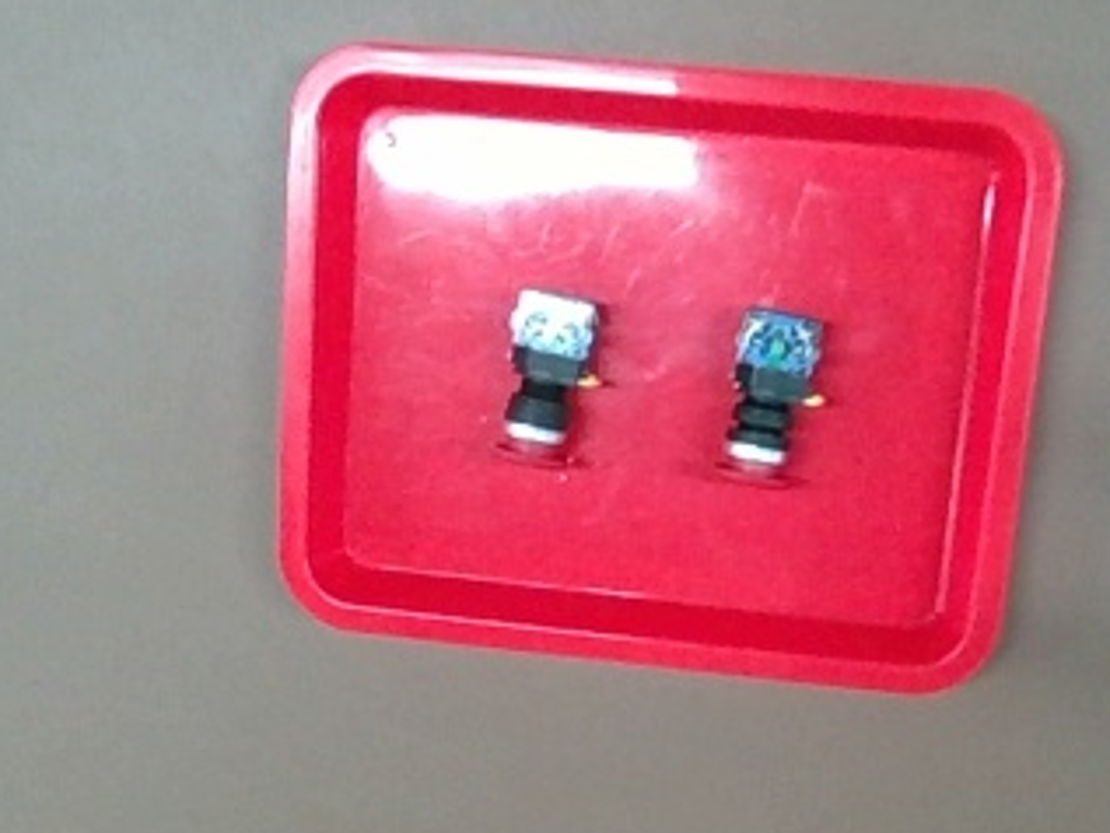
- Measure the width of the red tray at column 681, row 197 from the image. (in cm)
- ~33.1 centimetres
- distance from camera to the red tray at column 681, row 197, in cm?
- ~60.7 centimetres
